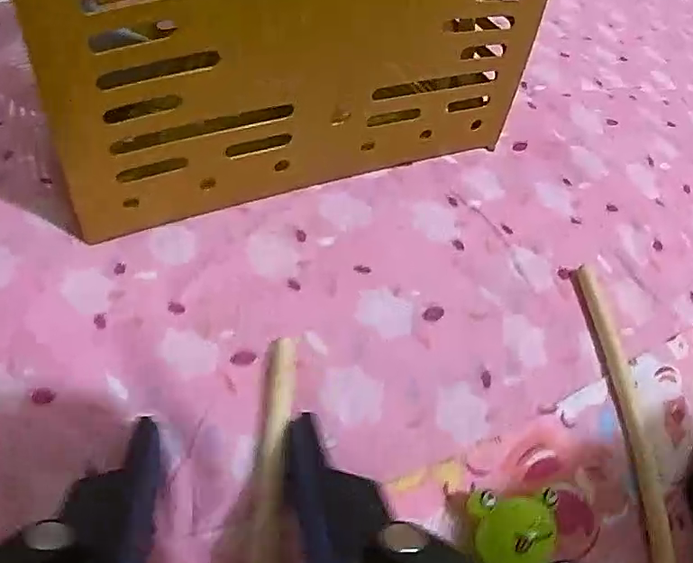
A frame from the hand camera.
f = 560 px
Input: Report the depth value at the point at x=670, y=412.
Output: The depth is 147 millimetres.
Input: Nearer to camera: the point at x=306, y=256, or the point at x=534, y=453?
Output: the point at x=534, y=453
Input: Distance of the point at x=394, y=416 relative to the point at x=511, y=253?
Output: Just about 68 millimetres.
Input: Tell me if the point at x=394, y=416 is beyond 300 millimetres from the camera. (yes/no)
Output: no
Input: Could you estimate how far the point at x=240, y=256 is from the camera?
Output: Estimated at 152 millimetres.
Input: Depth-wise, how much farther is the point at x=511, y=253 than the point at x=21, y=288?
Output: 37 millimetres farther.
